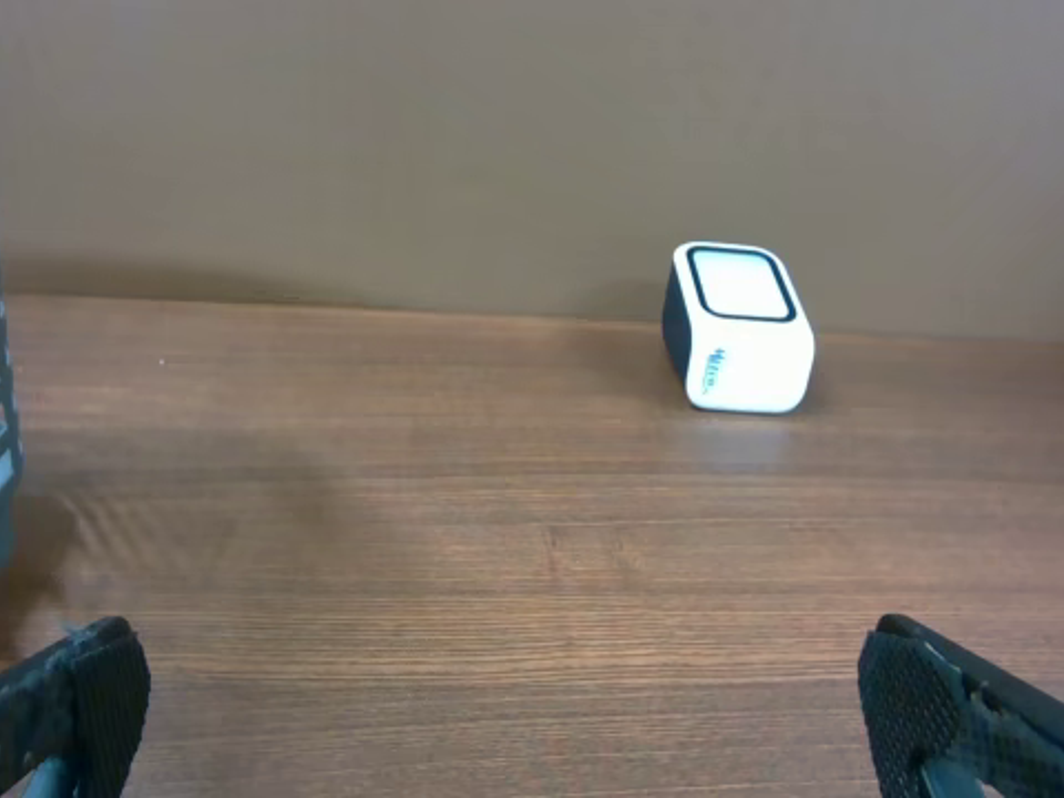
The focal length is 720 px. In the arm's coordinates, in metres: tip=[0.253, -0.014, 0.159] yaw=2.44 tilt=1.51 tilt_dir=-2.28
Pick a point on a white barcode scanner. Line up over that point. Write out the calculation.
White barcode scanner: at (739, 340)
Going straight down, the gripper lands: below the picture
Error right in the picture ≈ 0.170 m
Error up in the picture ≈ 0.385 m
Picture right, in the arm's axes = (cos(yaw), sin(yaw)) = (cos(2.44), sin(2.44)) = (-0.764, 0.645)
Picture up, in the arm's axes = (-sin(yaw), cos(yaw)) = (-0.645, -0.764)
Move = error right × picture right + error up × picture up = 0.170 × (-0.764, 0.645) + 0.385 × (-0.645, -0.764) = (-0.378, -0.184) m
Target = tip + move = (0.253, -0.014) + (-0.378, -0.184) = (-0.125, -0.198) m
Length of the move = √((-0.378)² + (-0.184)²) = 0.420 m
Lined up before moving (within 0.02 m)? 0.420 ≥ 0.02, so no
